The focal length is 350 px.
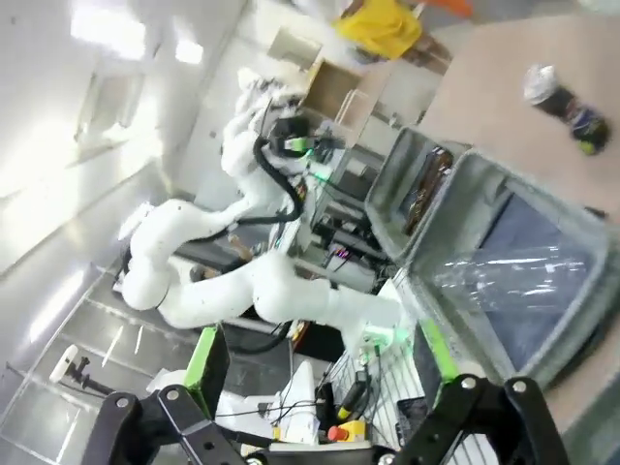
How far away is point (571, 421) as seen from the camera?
0.833 feet

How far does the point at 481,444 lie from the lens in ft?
1.607

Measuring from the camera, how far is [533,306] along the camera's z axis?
14.43 inches

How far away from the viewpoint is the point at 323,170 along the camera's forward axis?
2196mm

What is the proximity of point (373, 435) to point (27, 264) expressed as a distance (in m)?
2.416

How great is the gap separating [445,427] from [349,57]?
530.2cm

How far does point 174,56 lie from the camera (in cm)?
305.1

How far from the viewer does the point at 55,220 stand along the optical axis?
210.7 cm

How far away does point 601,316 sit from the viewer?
0.237m

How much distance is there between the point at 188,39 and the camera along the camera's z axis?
3135 millimetres

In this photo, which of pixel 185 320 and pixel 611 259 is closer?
pixel 611 259

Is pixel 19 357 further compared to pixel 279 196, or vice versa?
pixel 19 357

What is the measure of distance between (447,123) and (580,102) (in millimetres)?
460

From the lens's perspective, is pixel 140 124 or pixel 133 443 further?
pixel 140 124

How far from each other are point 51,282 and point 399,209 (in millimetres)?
2727

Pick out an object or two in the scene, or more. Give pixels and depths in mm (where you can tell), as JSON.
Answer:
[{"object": "large clear bottle", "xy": [504, 272]}, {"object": "black can", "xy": [557, 97], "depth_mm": 291}]

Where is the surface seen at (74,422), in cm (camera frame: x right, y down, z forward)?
(-169.6, 130.7, 188.0)

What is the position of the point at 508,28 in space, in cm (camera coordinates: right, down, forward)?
(42.8, -46.0, 58.2)
